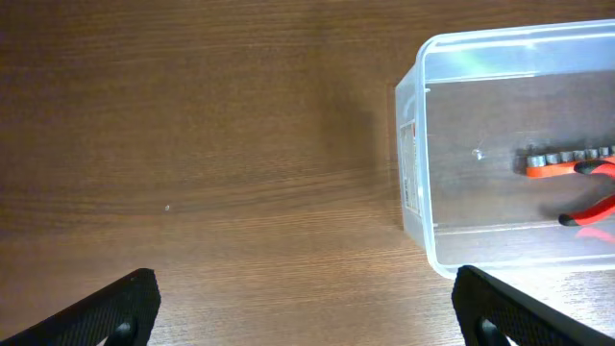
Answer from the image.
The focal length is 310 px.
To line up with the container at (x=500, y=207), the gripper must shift right.
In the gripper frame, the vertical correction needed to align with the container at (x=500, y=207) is 10.6 cm down.
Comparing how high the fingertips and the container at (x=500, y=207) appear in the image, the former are lower.
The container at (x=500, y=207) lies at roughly 33.2 cm from the camera.
